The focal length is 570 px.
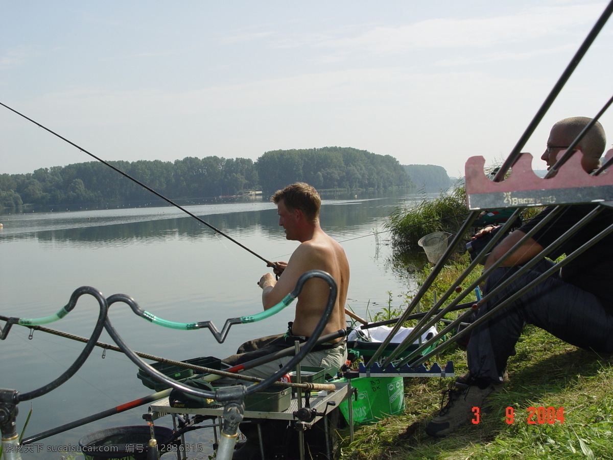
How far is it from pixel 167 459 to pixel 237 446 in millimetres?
1001

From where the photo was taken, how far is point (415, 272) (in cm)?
1280

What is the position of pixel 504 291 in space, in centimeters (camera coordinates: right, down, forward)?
(99, 31, 283)

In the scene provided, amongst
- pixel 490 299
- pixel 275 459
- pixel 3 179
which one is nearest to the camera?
pixel 490 299

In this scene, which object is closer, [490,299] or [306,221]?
[490,299]

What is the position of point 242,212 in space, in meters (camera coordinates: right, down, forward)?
(-4.69, -1.26, 41.81)

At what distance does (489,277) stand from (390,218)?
14.7 metres

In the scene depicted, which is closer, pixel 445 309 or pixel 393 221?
pixel 445 309

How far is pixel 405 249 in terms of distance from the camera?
54.5 ft

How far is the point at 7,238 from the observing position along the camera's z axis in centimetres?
2623

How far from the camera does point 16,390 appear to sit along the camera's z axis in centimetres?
155

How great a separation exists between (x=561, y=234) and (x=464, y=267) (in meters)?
6.62

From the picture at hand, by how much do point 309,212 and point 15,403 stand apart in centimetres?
249

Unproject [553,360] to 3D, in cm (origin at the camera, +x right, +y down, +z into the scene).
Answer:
(147, 78, 337)

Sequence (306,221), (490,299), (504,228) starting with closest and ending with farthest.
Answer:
(504,228), (490,299), (306,221)

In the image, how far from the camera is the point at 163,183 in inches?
3083

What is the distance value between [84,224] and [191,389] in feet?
120

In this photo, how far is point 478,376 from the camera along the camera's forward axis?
288 centimetres

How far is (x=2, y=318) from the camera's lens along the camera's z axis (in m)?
1.75

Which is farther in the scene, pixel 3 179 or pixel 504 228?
pixel 3 179

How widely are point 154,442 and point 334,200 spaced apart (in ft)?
208

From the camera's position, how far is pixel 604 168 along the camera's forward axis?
1.62m

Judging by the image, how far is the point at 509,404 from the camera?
2.84 meters
